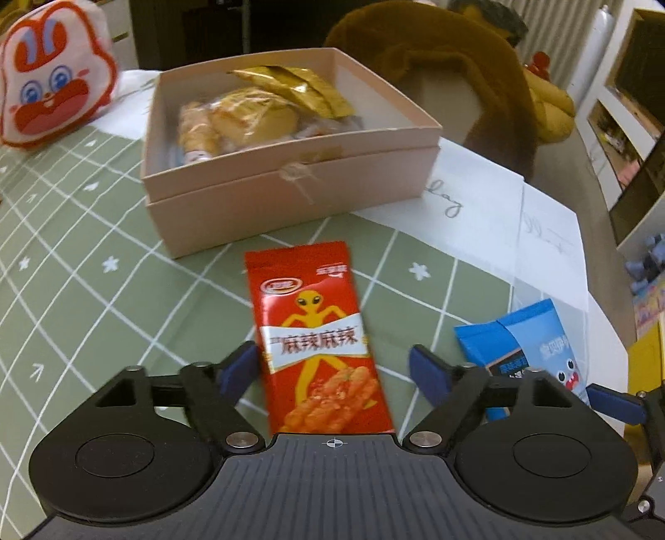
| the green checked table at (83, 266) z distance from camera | 7.0 inches |
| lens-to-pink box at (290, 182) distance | 7.0 inches |
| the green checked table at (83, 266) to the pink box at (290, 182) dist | 6.6 inches |
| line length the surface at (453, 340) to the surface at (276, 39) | 88.2 inches |
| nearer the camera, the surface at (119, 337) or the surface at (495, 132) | the surface at (119, 337) |
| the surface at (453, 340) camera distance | 6.9 inches |
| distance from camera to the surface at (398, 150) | 7.5 inches |
